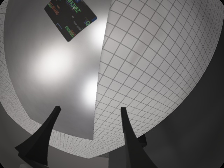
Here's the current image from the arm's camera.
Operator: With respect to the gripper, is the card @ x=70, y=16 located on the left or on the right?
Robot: Left.
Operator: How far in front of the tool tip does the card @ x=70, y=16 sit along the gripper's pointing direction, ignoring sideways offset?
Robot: Approximately 0.052 m.
